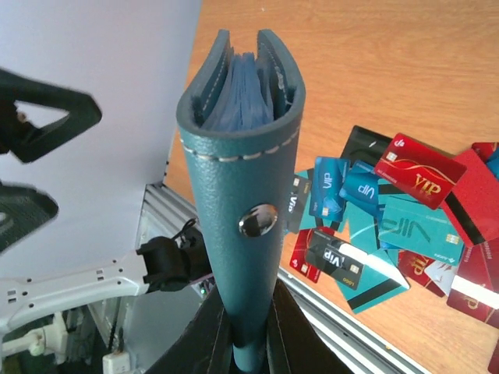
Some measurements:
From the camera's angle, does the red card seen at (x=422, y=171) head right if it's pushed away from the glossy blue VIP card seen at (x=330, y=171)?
Yes.
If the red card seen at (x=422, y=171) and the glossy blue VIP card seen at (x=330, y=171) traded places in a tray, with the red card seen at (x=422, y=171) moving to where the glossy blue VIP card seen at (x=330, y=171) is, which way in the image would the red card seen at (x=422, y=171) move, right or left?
Left.
